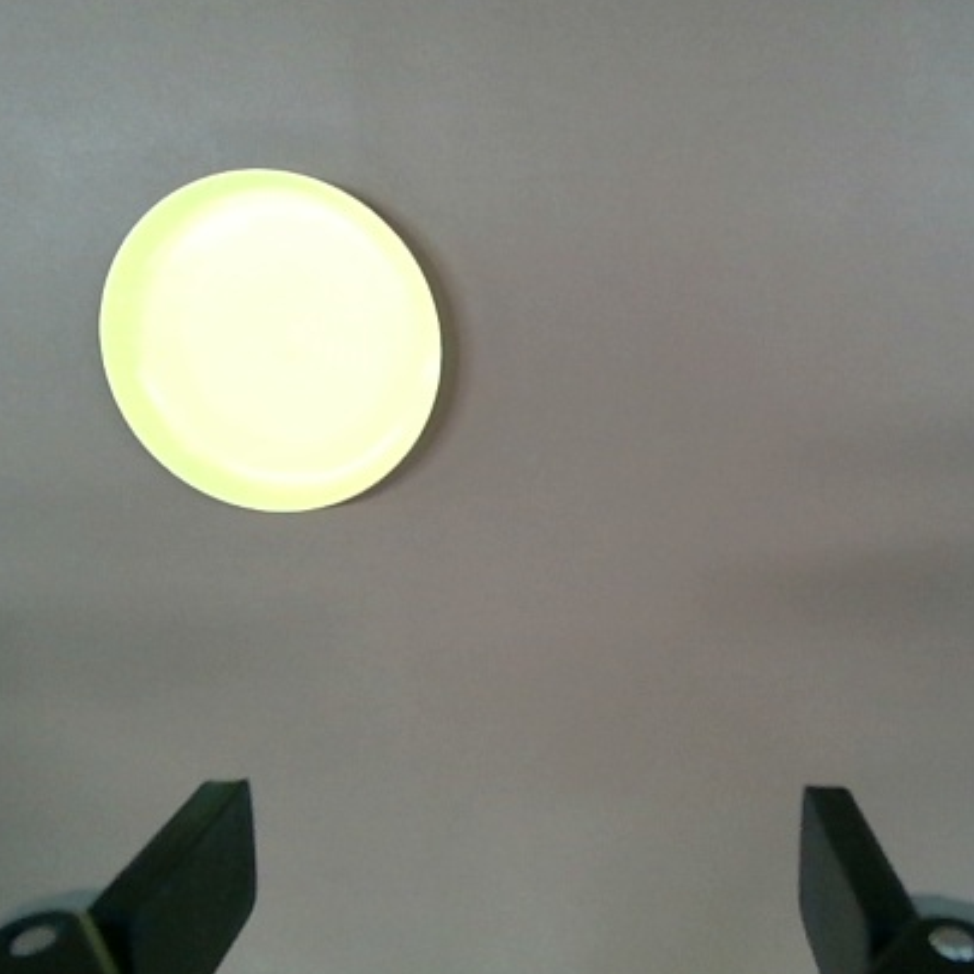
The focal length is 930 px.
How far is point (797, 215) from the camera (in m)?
0.506
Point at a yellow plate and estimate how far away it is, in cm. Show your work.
Position in the image: (270, 321)
Edge pixels: (145, 215), (395, 465)
Apparent size = sqrt((395 - 145)^2 + (465 - 215)^2) = 354 px
True size ≈ 18.8 cm
Distance = focal length * true size / apparent size = 930 * 18.8 / 354 = 49.4 cm
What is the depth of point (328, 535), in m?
0.545
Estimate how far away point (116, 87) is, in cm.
49.2
